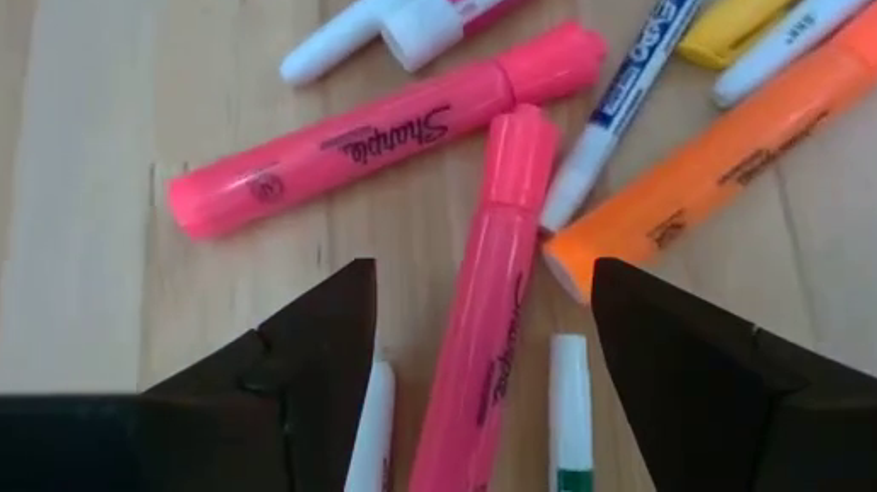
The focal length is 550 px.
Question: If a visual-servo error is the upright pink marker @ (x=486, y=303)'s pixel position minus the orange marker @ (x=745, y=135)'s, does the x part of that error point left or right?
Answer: left

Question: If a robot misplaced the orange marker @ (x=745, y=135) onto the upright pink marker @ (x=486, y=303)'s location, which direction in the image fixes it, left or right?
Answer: right

